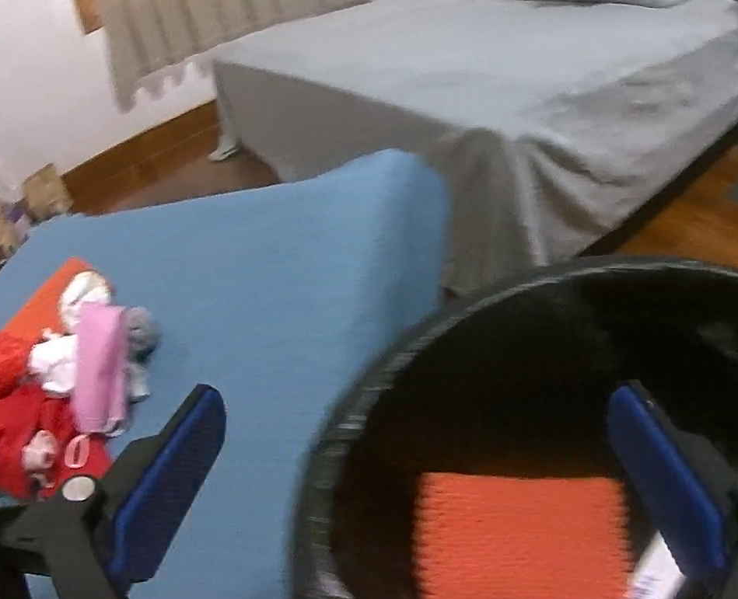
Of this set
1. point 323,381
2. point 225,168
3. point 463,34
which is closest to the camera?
point 323,381

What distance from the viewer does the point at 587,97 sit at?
0.72 meters

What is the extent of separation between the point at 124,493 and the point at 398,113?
85.0 centimetres

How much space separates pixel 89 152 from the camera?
2.15 meters

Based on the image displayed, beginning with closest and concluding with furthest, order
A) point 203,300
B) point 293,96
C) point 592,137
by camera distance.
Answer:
1. point 203,300
2. point 592,137
3. point 293,96

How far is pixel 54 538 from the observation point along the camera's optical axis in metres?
0.06

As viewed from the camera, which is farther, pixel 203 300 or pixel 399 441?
pixel 203 300

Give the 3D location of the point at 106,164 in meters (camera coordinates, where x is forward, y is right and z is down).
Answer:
(2.212, -1.427, -0.677)

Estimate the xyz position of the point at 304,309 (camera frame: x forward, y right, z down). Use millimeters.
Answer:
(347, -47, 8)

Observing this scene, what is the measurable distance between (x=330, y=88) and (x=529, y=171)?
562 mm

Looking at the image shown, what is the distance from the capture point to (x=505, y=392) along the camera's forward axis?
0.29 m

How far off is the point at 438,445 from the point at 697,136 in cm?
117.6

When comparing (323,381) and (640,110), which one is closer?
(323,381)

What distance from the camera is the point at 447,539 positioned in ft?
0.80

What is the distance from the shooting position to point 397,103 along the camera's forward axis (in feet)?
2.76

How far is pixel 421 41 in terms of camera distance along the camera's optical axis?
1.10 m

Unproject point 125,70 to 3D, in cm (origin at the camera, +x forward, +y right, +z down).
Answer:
(198.9, -126.6, -110.7)

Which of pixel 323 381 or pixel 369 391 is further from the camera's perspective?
pixel 323 381

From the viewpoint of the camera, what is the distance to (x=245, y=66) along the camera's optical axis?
1.50 m

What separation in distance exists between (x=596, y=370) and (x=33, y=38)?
104.15 inches

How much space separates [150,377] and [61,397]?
0.241 feet

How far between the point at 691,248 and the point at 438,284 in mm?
890

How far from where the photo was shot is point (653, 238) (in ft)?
3.36
